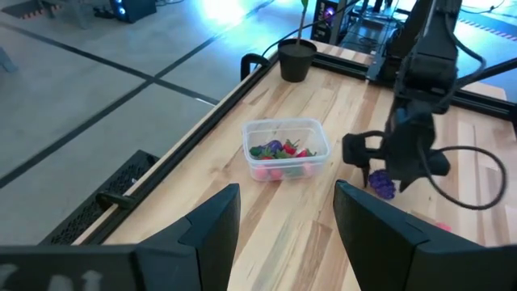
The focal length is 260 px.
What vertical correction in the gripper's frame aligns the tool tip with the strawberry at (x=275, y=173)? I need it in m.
0.180 metres down
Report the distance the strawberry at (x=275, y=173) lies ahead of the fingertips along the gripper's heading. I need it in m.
0.398 metres
